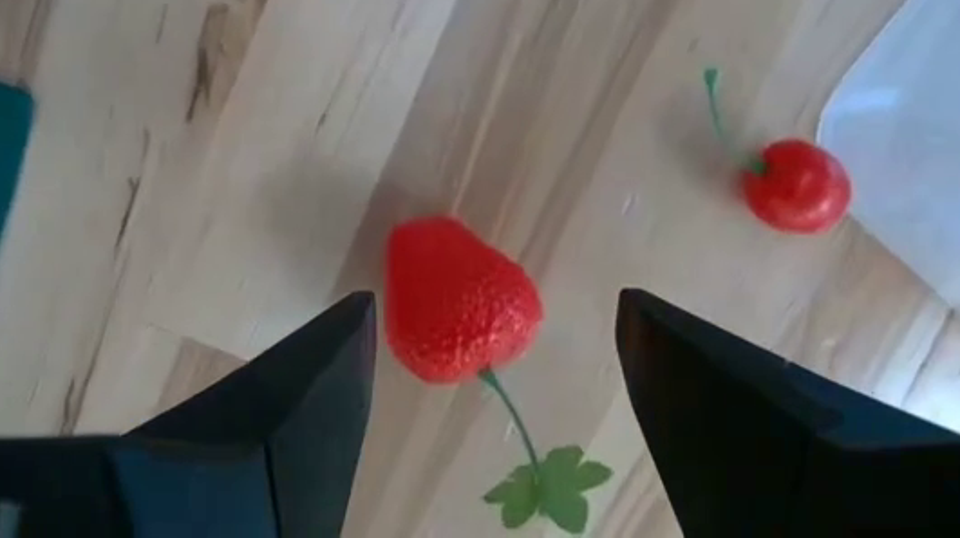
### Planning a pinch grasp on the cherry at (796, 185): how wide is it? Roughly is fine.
26 millimeters

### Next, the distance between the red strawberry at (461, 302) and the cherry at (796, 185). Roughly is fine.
95 millimeters

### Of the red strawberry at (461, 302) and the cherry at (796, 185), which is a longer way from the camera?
the cherry

